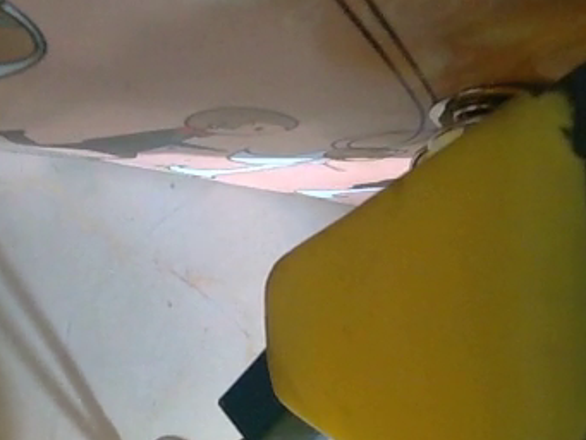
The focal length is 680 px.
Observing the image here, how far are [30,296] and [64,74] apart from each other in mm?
37

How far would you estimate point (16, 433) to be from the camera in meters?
0.082

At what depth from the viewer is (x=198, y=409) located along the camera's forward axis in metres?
0.109

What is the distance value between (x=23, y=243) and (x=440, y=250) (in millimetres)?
59

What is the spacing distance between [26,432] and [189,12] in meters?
0.059

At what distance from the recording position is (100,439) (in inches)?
3.64

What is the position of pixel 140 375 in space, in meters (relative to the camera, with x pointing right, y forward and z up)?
(-0.023, 0.100, -0.024)

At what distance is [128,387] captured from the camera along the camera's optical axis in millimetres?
98

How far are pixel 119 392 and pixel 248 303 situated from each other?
0.033 m

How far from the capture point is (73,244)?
0.094 meters

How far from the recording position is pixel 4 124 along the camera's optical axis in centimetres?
7.6

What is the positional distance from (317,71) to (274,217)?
0.068m

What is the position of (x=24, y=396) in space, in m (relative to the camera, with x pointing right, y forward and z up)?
(-0.035, 0.084, -0.023)

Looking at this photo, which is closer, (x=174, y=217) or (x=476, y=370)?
(x=476, y=370)

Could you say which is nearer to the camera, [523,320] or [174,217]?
[523,320]

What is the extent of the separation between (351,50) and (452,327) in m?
0.025

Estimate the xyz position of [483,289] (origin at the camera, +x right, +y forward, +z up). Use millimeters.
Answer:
(14, 49, -5)

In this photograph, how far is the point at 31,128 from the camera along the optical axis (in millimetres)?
78

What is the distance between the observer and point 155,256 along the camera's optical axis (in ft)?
0.346

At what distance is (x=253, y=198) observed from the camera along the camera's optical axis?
0.126 metres

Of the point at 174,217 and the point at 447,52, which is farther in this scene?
the point at 174,217
